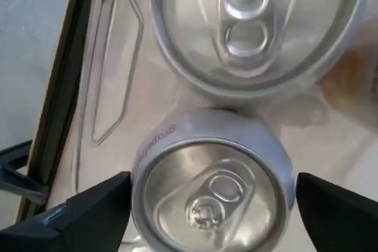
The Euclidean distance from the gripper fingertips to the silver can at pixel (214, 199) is 0.7 inches.
